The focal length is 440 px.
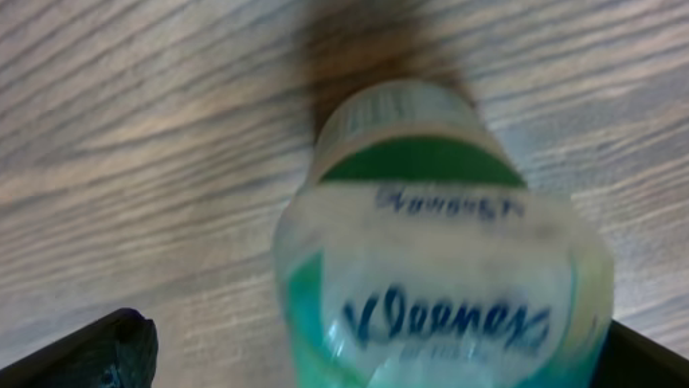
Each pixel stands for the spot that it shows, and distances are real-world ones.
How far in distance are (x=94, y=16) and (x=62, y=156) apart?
0.198 ft

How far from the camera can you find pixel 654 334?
209 mm

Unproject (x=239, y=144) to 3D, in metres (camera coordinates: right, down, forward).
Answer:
(-0.041, -0.020, 0.172)

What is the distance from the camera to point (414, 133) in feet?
0.34

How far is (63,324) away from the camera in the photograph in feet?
0.74

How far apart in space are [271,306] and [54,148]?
0.12 metres

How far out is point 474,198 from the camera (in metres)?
0.08

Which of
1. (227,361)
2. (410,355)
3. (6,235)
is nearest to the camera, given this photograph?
(410,355)

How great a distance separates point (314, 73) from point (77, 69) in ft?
0.29

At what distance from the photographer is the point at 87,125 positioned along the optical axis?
0.563ft

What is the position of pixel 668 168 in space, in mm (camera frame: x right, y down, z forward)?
(128, -10, 167)

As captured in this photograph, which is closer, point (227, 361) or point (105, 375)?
point (105, 375)

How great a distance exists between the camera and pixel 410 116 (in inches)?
4.58

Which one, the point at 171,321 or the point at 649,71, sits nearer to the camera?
the point at 649,71

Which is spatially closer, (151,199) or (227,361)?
(151,199)

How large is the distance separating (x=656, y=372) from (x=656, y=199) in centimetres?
13.2

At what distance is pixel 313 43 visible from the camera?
152 mm

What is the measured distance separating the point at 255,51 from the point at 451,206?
10.8 cm

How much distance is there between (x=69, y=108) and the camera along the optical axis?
16.8 cm

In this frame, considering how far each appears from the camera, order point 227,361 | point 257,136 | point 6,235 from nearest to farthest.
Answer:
point 257,136 → point 6,235 → point 227,361

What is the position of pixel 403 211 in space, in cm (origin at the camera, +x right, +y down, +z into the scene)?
(1.0, 0.3, 7.4)

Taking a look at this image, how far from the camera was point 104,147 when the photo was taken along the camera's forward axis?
17.6 centimetres

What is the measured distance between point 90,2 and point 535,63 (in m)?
0.16
